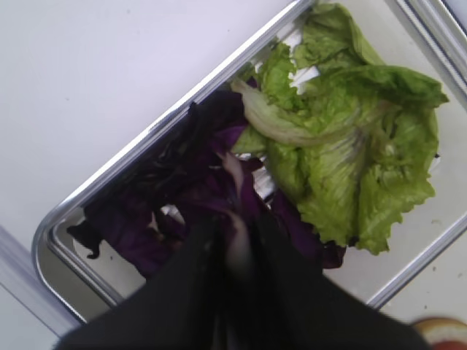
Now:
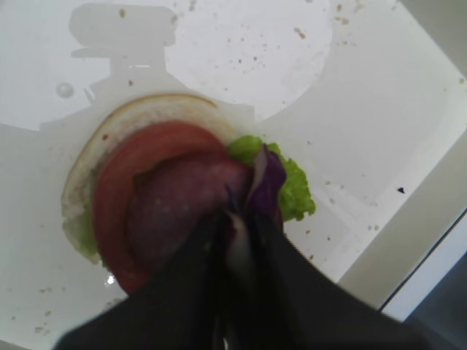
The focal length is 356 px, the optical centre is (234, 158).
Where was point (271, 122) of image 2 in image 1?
out of view
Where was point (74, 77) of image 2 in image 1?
[398, 300]
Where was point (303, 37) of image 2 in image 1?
out of view
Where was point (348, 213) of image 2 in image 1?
out of view
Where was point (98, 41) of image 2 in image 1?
[418, 282]
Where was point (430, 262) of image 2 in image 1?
out of view
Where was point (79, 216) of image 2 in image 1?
out of view
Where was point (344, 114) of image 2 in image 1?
out of view
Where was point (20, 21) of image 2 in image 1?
[383, 266]
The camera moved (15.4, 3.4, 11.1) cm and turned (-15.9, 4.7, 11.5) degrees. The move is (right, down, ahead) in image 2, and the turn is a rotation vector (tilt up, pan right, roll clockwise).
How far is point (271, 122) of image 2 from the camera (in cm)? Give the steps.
Match in image 1: out of view, so can't triangulate
Depth ≈ 16.3 cm
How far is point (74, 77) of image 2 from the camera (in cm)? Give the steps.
Match in image 1: (398, 300)
Lens distortion: small
Without the rotation = (398, 300) rotated by (15.9, -4.7, -11.5) degrees = (369, 163)
Disparity in x = 369 − 74 = 295 px
Pixels from centre = 369 − 234 = 135 px
Depth = (focal length × move right − pixels from centre × move ahead) / disparity = (356 × 15.4 − 135 × 11.1) / 295 = (5482.4 − 1498.5) / 295 = 3983.9 / 295 = 13.5 cm
